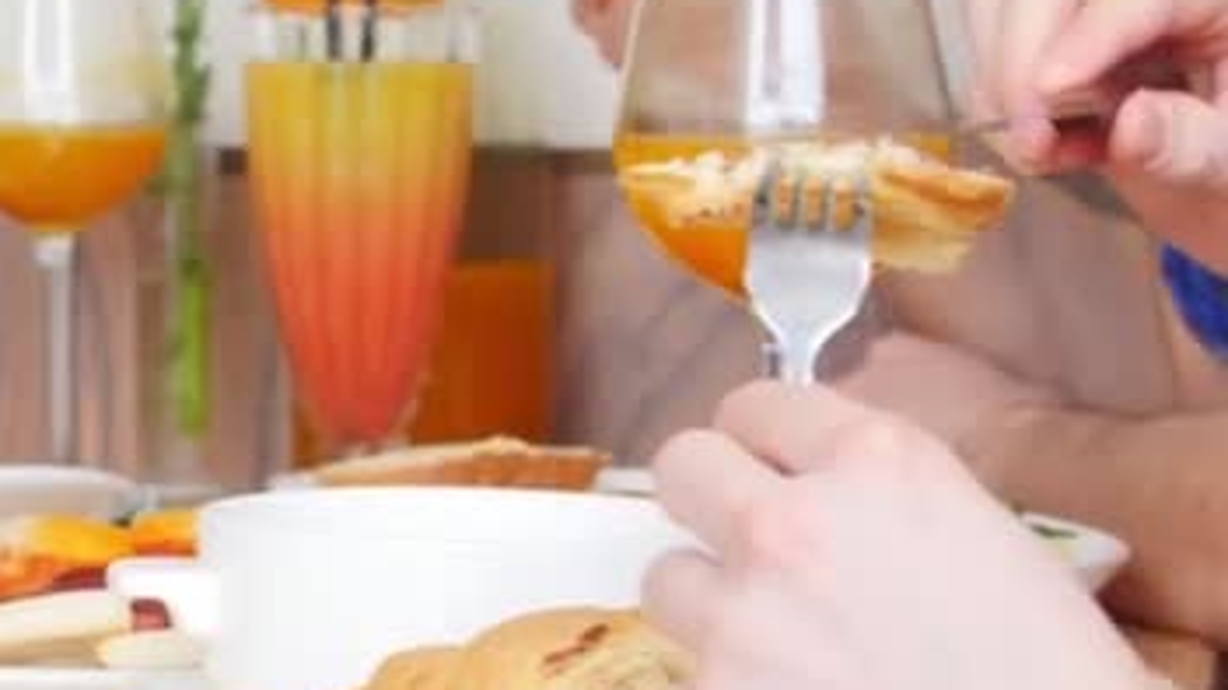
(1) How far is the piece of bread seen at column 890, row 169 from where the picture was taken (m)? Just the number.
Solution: 1.295
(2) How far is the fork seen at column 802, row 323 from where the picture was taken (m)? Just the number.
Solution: 1.303
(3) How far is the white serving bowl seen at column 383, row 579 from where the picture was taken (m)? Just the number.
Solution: 1.224
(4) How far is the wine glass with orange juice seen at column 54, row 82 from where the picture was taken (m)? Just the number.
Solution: 2.176
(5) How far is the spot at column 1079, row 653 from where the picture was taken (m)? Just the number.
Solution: 1.079
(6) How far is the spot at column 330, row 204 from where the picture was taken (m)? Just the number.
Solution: 2.200
